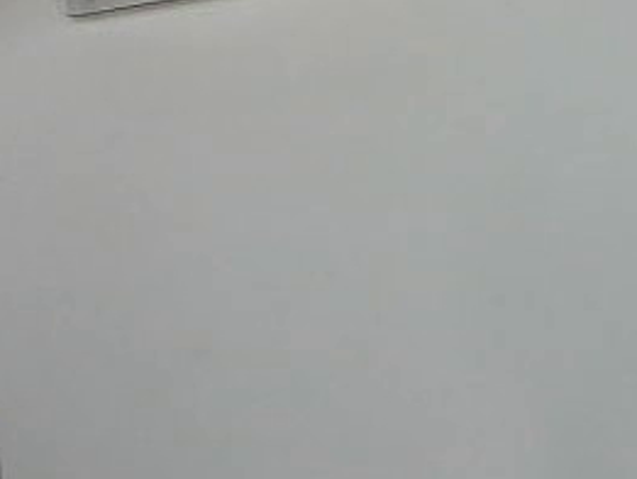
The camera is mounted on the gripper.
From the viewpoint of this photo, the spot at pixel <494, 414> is 13.7 in away.
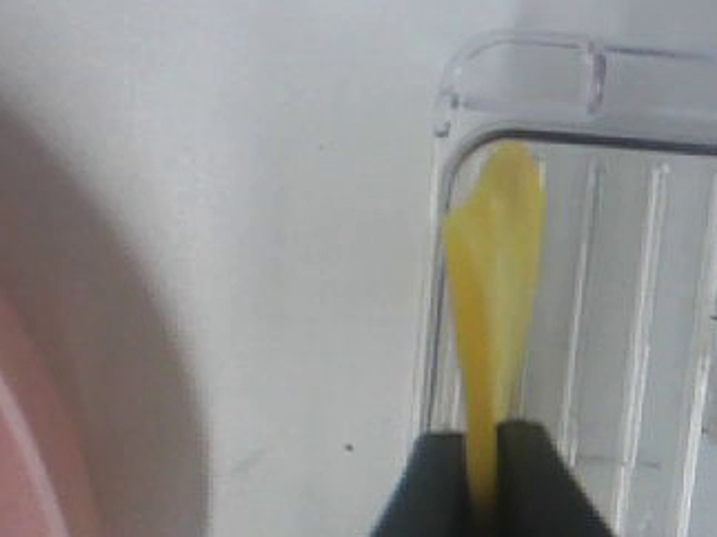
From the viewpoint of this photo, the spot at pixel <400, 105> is 7.5 in away.
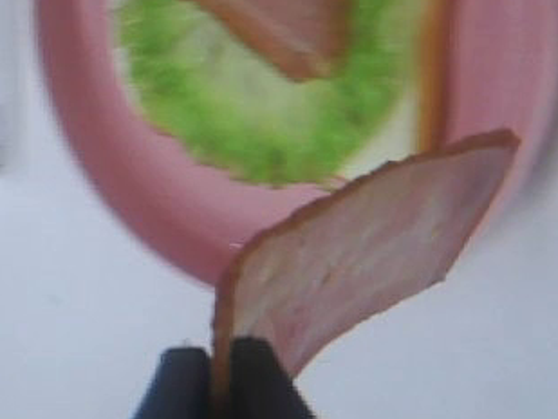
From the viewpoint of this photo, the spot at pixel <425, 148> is 11.8 in away.
